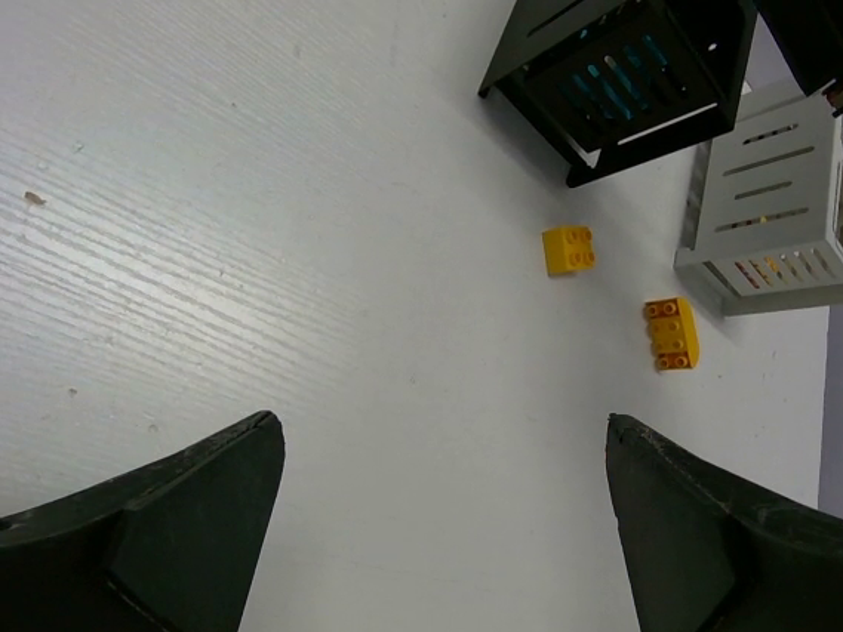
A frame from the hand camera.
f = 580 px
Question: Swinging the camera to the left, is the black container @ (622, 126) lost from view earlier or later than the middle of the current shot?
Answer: earlier

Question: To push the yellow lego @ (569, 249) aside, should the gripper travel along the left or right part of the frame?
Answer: right

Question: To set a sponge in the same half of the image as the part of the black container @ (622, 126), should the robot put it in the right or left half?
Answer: right

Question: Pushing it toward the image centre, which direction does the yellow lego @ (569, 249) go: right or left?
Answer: left

